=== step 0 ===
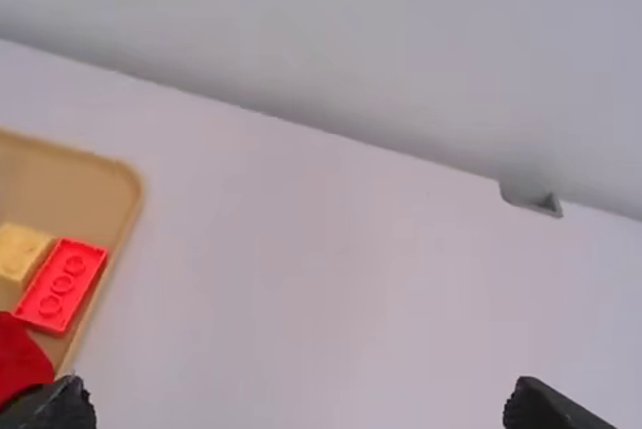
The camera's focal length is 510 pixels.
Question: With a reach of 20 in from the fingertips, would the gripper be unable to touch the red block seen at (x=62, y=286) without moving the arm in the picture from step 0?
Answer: no

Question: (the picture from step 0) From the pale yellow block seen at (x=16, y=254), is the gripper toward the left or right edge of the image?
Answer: right

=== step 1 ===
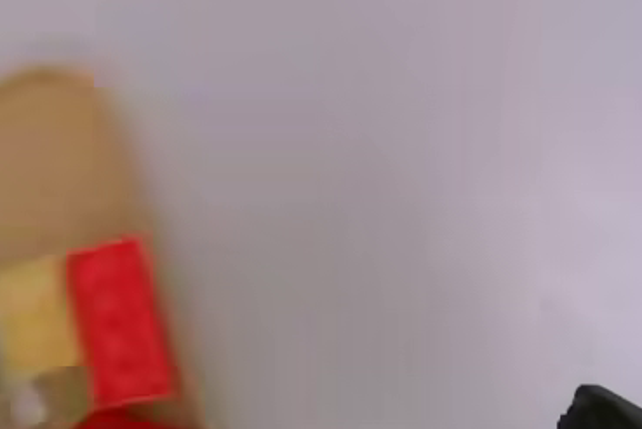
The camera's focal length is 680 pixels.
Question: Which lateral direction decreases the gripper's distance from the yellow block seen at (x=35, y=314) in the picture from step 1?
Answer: left

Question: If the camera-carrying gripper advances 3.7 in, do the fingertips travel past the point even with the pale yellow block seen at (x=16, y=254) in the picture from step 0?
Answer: no

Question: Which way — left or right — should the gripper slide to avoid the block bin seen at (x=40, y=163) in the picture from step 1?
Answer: right

